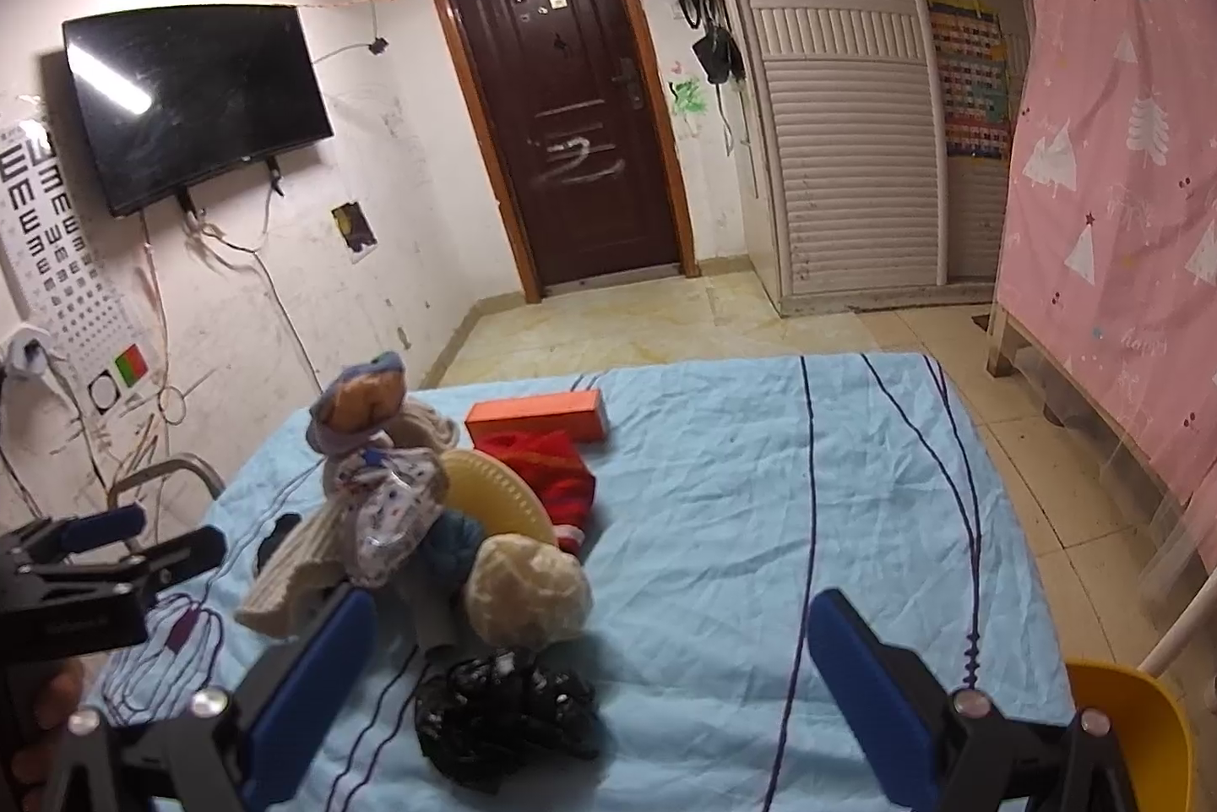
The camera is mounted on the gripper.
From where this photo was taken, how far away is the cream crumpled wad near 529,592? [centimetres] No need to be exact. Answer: Approximately 19cm.
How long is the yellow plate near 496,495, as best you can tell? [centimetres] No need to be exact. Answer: Approximately 6cm.
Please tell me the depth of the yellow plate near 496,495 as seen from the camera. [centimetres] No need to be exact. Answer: Approximately 22cm.
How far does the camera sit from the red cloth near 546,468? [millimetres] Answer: Approximately 276mm.
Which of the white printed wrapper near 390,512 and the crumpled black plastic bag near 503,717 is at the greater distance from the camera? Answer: The white printed wrapper.
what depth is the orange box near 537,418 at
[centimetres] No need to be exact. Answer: Approximately 33cm.
